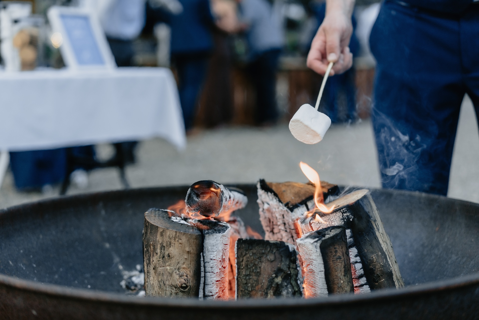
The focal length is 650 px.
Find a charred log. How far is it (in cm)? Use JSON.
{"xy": [363, 237], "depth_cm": 87.1}
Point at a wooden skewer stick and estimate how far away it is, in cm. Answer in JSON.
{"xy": [323, 85], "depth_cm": 88.3}
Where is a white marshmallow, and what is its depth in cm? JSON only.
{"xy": [309, 124], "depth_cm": 83.2}
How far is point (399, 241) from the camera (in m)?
1.023
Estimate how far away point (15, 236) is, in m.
0.935
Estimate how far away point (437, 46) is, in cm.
96.9
